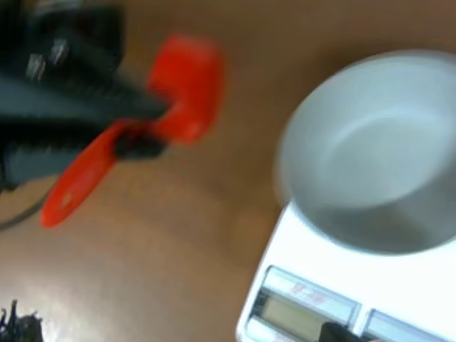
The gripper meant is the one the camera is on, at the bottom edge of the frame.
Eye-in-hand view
Left or right of the gripper: the white scale at (439,304)?

right

How much should the end effector move right or left, up or down, and forward or back to get to the orange-red scoop at (185,76)? A rough figure will do.

right by 0 cm, up by 3 cm, forward by 14 cm

What's the approach-axis offset to the white scale at (439,304) from the fingertips? A rough figure will do.

13 cm

